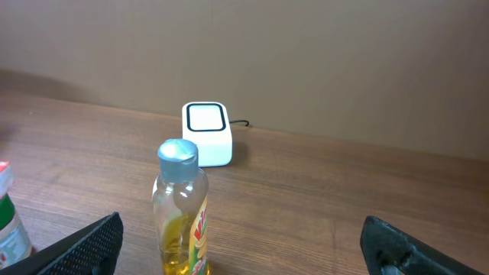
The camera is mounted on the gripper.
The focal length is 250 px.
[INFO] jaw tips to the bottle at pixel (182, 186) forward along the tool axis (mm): 89
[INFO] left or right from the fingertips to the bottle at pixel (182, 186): left
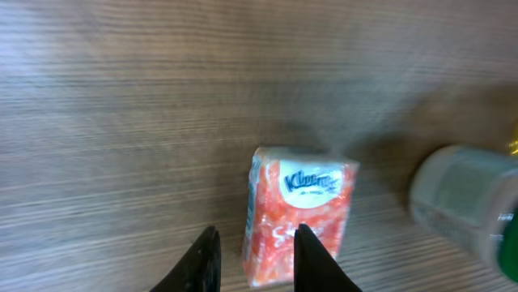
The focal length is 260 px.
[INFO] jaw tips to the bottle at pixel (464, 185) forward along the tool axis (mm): 59
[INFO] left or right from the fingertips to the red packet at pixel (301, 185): right
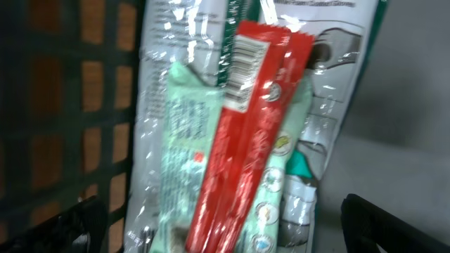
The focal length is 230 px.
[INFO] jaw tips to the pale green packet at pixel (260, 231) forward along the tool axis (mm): 14
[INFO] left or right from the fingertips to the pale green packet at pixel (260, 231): right
